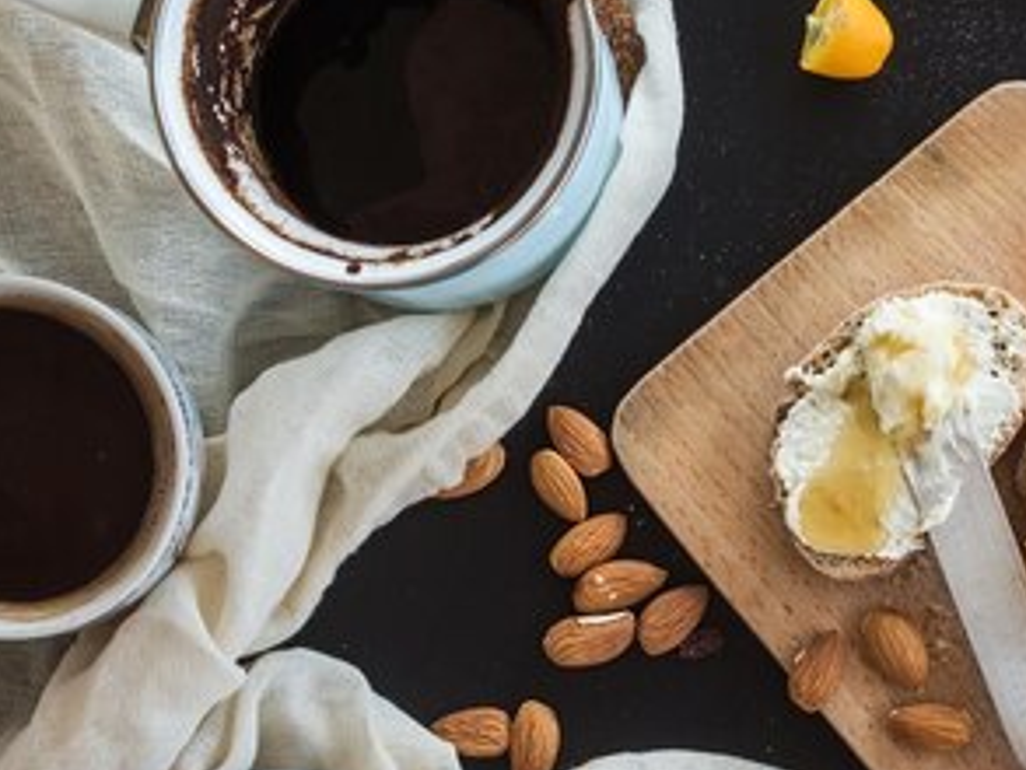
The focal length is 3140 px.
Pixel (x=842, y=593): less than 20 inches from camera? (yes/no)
no
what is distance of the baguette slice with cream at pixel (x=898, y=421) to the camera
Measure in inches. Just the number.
30.8
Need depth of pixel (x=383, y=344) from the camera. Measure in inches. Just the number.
30.7
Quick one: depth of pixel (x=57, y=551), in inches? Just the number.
30.2
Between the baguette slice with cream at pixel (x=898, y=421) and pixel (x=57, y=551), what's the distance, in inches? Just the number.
8.2
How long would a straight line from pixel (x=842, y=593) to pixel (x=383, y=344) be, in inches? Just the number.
5.3
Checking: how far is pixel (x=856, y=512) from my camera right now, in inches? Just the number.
31.3
